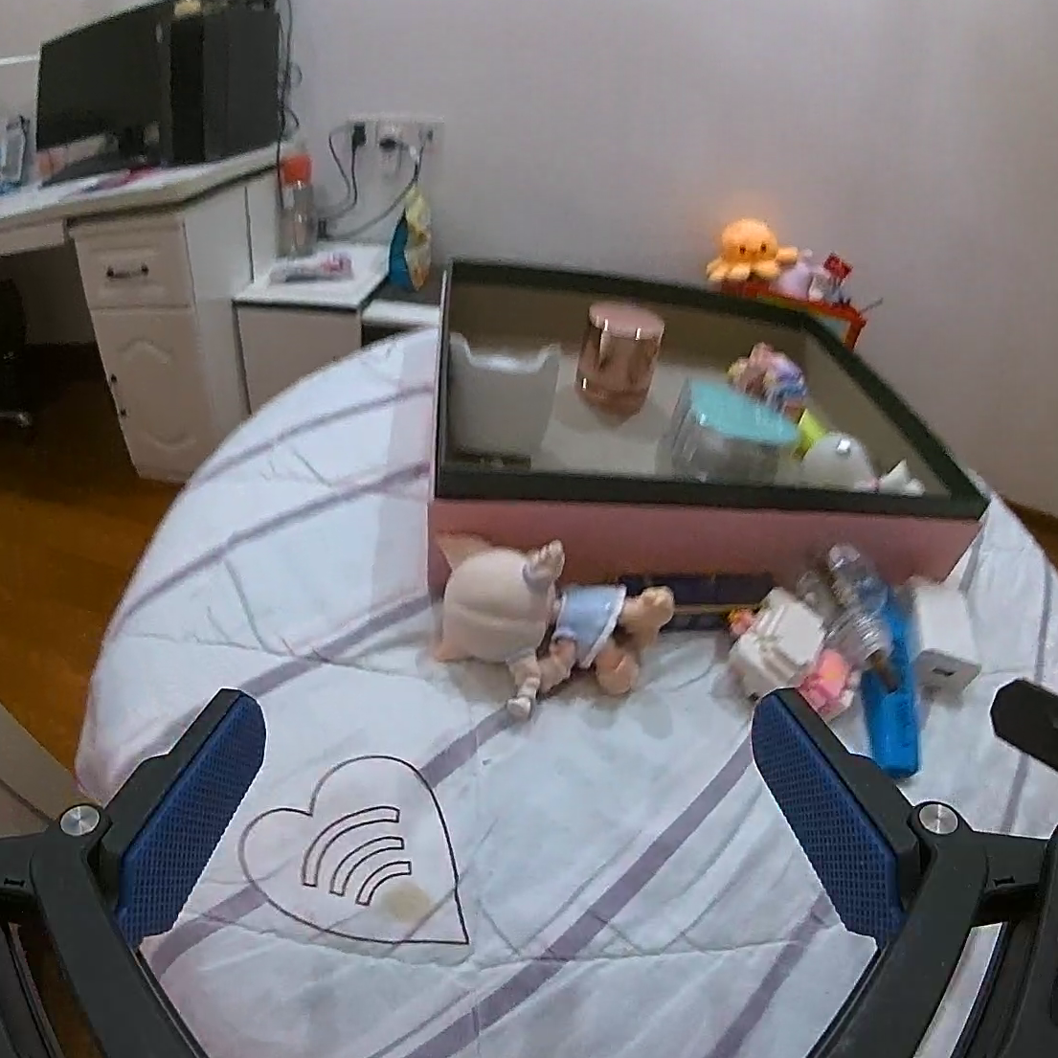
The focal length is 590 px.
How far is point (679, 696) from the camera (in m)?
0.205
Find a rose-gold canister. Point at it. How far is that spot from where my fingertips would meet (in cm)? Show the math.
Where the fingertips would meet: pixel (502, 677), depth ≈ 13.1 cm
Rose-gold canister: pixel (620, 349), depth ≈ 31.8 cm
Ahead = object depth - fingertip depth = 31.8 - 13.1 = 18.7 cm
Right of the fingertips ≈ 6.6 cm
Down from the fingertips ≈ -13.2 cm
Straight-line distance = √(ahead² + right² + down²) = √(18.7² + 6.6² + (-13.2)²) = 23.8 cm
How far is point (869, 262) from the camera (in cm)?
122.4
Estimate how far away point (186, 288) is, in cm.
95.7
